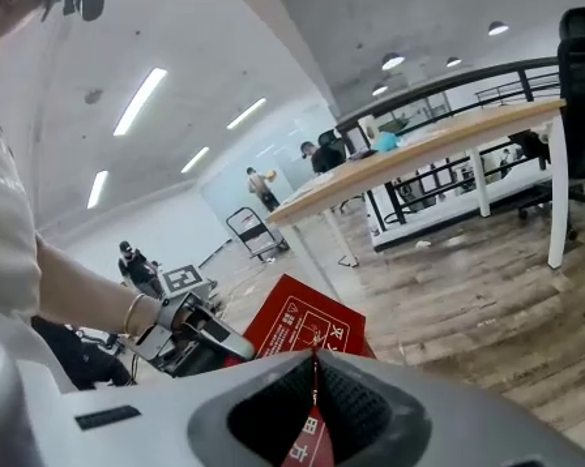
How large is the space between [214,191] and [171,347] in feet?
21.334

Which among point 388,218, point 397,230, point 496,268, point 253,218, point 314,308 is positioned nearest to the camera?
point 314,308

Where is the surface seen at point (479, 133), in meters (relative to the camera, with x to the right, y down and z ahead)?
(0.558, -0.328, 0.422)

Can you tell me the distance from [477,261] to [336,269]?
41.78 inches

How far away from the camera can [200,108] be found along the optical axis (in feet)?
13.952

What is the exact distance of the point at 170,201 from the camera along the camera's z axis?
5.632 meters

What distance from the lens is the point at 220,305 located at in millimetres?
2408

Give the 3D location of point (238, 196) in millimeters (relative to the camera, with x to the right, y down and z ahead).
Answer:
(-1683, -1160, 6093)

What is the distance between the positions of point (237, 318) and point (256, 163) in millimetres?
4819

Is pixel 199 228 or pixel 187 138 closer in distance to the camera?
pixel 187 138

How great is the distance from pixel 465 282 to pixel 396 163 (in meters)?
0.770

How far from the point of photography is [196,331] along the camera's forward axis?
235mm

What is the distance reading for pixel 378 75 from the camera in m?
5.005

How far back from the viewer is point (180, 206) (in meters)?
5.796

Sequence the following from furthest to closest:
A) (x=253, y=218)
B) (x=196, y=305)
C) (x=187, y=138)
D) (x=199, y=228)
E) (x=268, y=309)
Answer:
1. (x=199, y=228)
2. (x=187, y=138)
3. (x=253, y=218)
4. (x=268, y=309)
5. (x=196, y=305)

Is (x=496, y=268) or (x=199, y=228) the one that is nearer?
(x=496, y=268)

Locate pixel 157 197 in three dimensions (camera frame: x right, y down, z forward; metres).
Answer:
(-4.016, -1.122, 5.386)

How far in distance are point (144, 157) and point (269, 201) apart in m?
3.711

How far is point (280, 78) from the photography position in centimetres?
450.6

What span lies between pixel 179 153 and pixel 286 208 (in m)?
6.228

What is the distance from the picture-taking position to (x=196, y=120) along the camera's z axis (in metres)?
4.615

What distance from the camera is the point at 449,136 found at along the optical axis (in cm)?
45.6

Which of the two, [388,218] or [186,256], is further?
[186,256]
